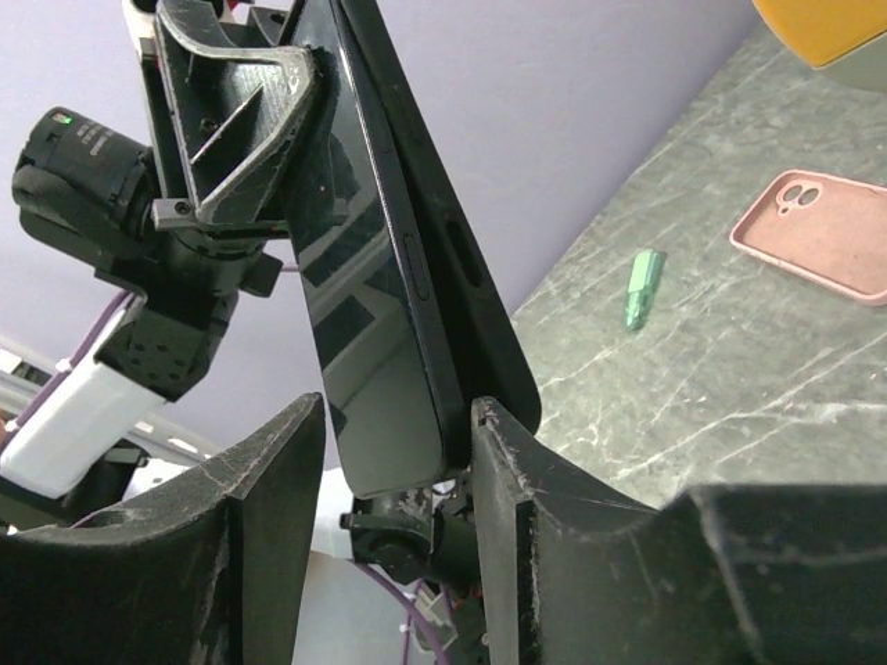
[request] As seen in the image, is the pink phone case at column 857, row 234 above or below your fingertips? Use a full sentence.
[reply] In the image, the pink phone case at column 857, row 234 is above the fingertips.
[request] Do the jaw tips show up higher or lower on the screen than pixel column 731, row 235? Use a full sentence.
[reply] In the frame, the jaw tips appear lower than pixel column 731, row 235.
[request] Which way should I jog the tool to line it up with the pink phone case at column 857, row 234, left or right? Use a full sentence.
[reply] The lateral correction needed for the pink phone case at column 857, row 234 is to the right.
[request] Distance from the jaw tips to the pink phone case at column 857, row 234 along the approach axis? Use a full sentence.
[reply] The gripper's remaining advance to be level with the pink phone case at column 857, row 234 is 9.5in.
